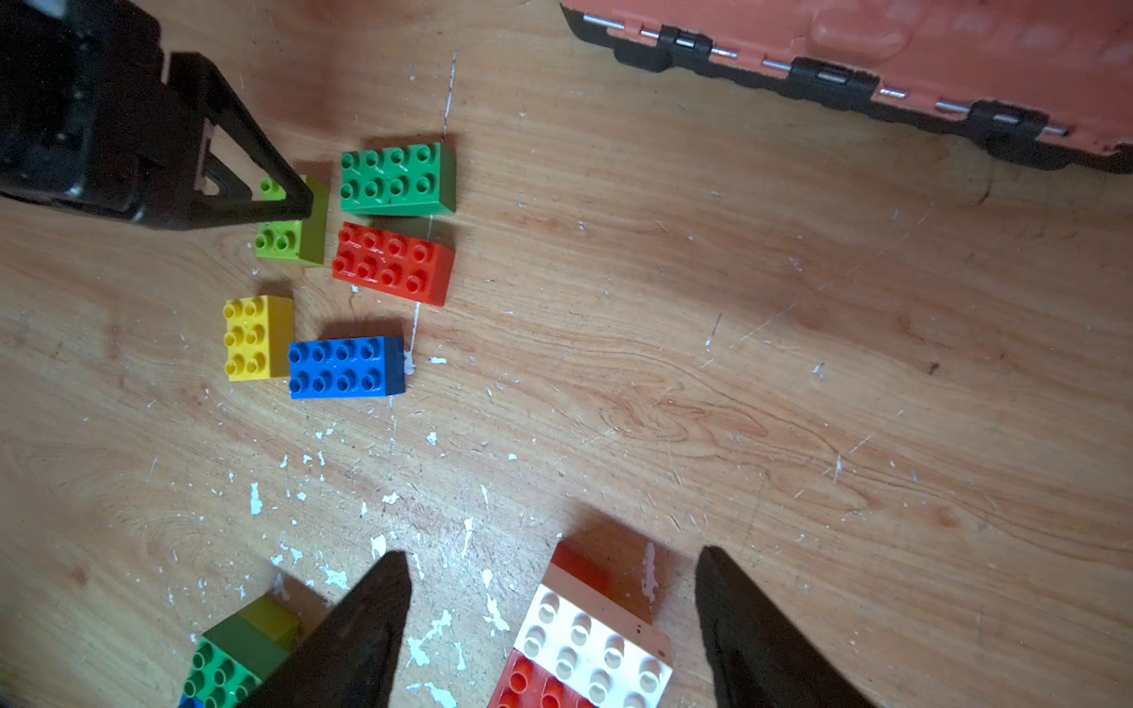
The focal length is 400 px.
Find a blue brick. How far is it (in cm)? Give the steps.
Position in the image: (336, 367)
Edges: (290, 370), (403, 366)
Apparent size = sqrt((403 - 290)^2 + (370 - 366)^2) = 113 px
True size ≈ 7.0 cm
Distance = focal length * true size / apparent size = 400 * 7.0 / 113 = 24.8 cm
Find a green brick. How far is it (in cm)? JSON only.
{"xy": [395, 180], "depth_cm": 22.3}
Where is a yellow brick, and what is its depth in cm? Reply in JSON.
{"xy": [257, 318], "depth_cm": 25.1}
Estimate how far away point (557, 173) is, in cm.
22.6
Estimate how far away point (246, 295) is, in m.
0.277
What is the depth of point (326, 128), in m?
0.264
